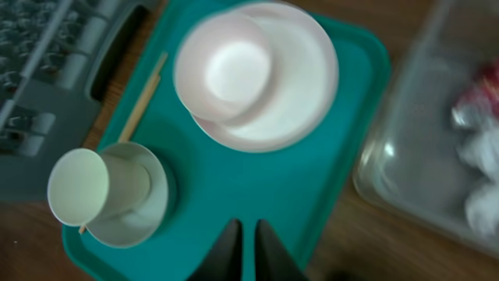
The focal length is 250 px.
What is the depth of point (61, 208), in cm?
25.5
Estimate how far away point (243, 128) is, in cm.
30.2
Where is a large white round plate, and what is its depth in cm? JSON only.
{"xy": [288, 113], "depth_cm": 29.4}
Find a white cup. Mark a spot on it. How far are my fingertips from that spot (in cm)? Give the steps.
Where the fingertips would meet: pixel (246, 232), depth ≈ 9.5 cm
White cup: pixel (99, 183), depth ≈ 24.7 cm
Ahead = object depth − fingertip depth = 24.7 − 9.5 = 15.2 cm
Right of the fingertips ≈ -14.5 cm
Down from the fingertips ≈ 0.9 cm
Total distance = √(ahead² + right² + down²) = √(15.2² + (-14.5)² + 0.9²) = 21.0 cm
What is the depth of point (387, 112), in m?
0.276
